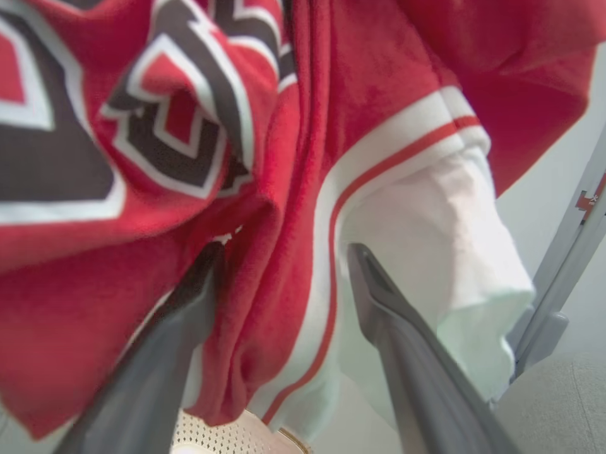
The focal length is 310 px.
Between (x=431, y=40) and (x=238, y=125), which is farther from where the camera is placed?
(x=431, y=40)

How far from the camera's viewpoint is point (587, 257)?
65.2 cm

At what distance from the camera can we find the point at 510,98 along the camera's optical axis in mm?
104

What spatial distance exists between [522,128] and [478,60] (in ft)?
0.11

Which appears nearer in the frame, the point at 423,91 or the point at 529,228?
the point at 423,91

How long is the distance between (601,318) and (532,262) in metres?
0.17

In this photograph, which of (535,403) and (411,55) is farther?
(535,403)

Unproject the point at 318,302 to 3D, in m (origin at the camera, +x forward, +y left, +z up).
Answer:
(0.102, -0.005, -0.025)

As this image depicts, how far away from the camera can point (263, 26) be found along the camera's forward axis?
7.0 centimetres

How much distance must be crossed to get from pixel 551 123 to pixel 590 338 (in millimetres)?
832

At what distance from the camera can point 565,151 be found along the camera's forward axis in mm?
615

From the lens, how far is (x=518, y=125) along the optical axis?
11.0 cm

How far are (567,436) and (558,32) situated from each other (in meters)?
0.43

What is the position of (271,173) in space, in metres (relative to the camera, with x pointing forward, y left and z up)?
(0.078, 0.008, 0.014)

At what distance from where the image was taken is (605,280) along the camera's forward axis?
0.65 metres

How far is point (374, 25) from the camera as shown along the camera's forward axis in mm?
89

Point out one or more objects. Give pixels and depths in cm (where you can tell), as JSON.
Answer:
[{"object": "jersey", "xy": [281, 189]}, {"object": "basket", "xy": [225, 436], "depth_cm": 50.3}]

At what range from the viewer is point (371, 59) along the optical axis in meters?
0.09
